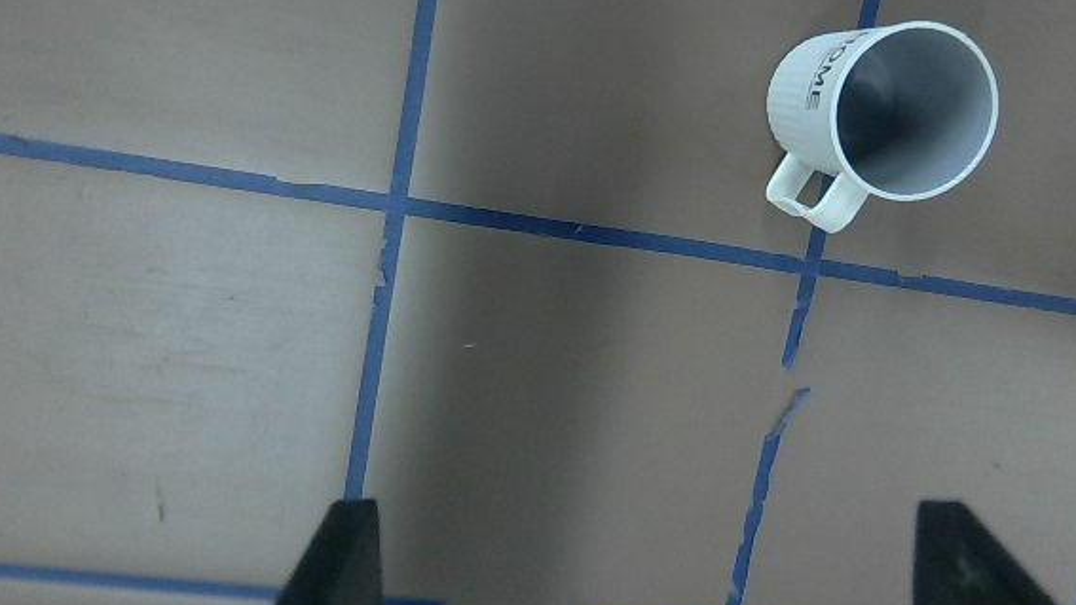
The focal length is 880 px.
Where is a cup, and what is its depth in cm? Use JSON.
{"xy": [885, 109], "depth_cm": 50.2}
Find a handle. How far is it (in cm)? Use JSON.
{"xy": [843, 198], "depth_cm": 41.9}
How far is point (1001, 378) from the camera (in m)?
0.547
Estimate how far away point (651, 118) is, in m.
0.489
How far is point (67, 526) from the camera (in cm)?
48.6
